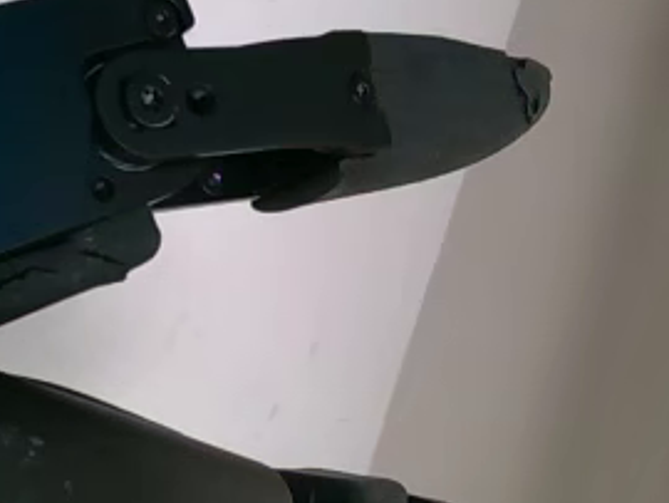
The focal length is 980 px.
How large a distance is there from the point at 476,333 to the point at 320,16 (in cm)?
60.1

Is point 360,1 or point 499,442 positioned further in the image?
point 499,442

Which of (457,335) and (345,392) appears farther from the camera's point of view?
(457,335)

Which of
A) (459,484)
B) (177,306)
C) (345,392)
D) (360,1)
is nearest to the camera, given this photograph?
(177,306)

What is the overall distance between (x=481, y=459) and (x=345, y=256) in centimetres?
45.7

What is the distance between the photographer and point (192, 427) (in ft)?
1.398

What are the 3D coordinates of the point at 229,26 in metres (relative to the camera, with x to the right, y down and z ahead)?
(-0.042, -0.089, 0.380)

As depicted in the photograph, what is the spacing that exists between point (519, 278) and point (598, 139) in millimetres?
190

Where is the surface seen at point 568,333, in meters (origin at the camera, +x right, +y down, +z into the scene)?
(0.233, 0.081, 1.015)

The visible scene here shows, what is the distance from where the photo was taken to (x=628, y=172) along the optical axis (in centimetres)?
108.5

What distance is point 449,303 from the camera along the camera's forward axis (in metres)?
1.028

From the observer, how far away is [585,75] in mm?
1130

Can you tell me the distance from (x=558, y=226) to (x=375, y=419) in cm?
43.2

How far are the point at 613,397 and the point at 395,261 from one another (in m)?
0.402

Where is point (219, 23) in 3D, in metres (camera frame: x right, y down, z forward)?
(-0.045, -0.088, 0.372)

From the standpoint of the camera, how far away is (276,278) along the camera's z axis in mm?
483

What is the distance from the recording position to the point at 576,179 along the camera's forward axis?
108.2 centimetres

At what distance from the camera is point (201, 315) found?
16.28 inches

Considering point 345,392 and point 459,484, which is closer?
point 345,392

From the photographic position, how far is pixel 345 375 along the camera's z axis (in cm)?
62.5

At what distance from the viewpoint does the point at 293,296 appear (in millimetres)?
511

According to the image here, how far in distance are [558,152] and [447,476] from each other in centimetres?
37.6

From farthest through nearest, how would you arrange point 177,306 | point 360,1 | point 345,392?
point 345,392 > point 360,1 > point 177,306
